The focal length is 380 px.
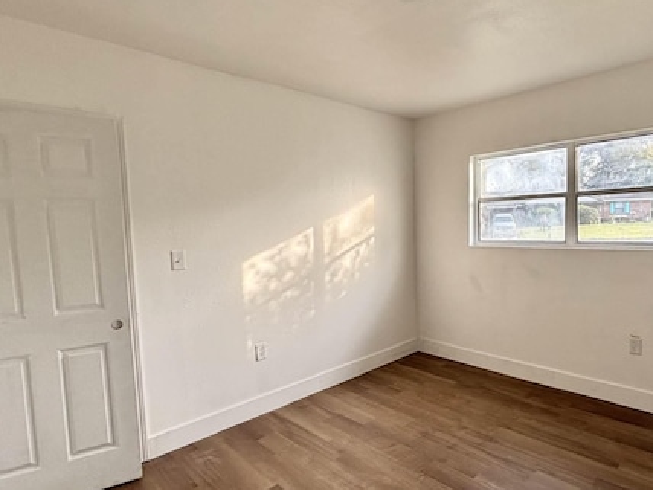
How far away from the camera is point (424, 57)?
252cm

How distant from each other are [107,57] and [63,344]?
1.67 m

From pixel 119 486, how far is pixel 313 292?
69.7 inches

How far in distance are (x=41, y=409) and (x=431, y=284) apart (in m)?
3.22

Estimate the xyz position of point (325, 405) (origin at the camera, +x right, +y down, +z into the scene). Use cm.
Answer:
(3, 132, 319)

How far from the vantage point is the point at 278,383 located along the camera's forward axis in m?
3.24

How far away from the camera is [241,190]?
3.04 meters

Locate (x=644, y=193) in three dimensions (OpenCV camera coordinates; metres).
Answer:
(2.37, -0.39, 2.49)

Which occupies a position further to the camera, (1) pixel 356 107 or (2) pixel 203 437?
(1) pixel 356 107

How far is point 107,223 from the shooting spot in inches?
98.4

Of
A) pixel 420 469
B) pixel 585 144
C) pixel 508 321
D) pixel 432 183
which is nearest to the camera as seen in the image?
pixel 420 469

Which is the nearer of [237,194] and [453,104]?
[237,194]

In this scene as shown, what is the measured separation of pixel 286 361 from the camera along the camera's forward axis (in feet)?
10.8

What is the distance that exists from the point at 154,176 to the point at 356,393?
2.31m

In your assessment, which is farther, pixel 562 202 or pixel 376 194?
pixel 376 194

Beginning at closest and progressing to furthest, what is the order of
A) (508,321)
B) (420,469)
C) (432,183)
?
(420,469)
(508,321)
(432,183)

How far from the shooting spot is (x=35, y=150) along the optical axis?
2330 millimetres

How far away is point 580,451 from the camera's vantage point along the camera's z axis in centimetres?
217

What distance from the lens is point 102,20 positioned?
2.28 meters

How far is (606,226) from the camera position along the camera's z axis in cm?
271

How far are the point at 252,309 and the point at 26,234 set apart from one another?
1.38 m

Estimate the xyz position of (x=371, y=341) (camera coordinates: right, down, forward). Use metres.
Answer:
(0.50, 0.99, 3.89)

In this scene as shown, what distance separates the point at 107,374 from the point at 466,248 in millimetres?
3029
